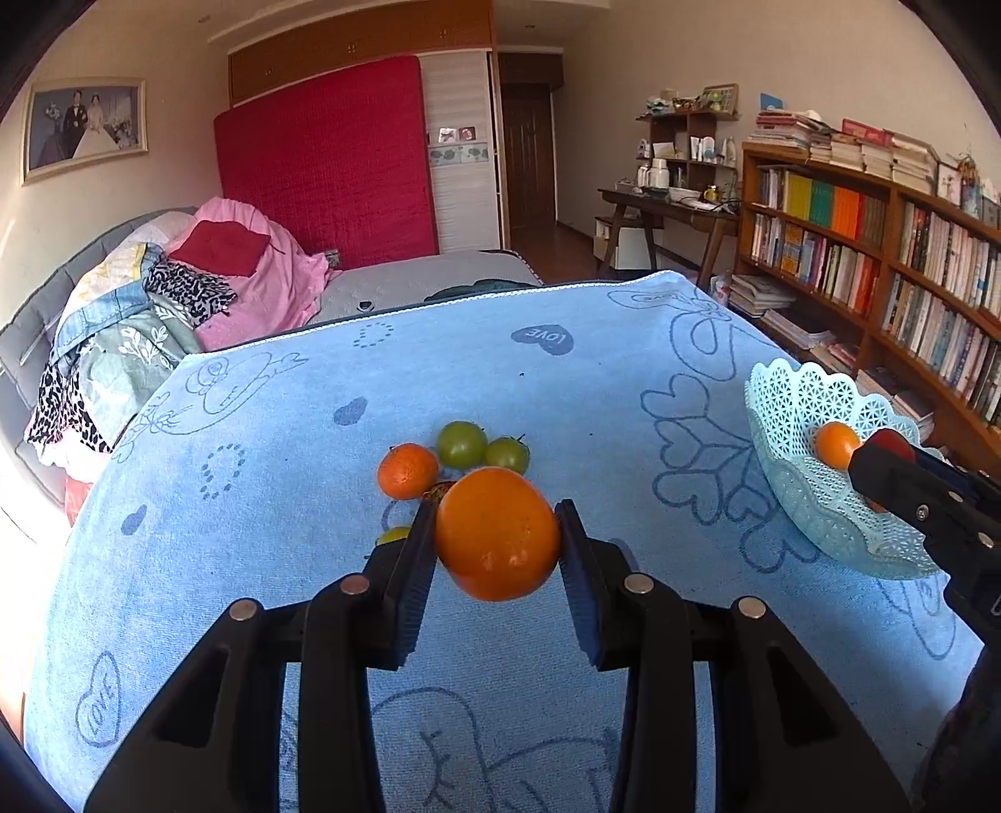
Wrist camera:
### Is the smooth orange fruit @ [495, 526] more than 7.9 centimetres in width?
no

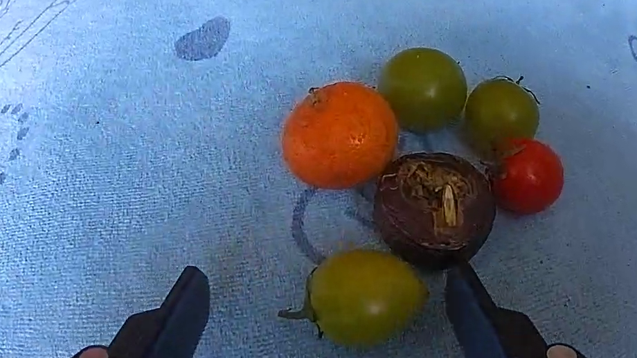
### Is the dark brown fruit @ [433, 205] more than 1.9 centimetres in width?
yes

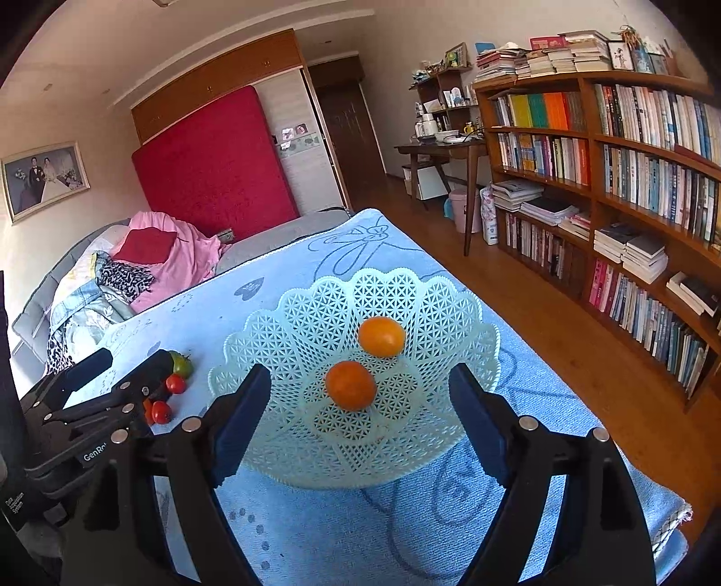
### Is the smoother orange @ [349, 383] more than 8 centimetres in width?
no

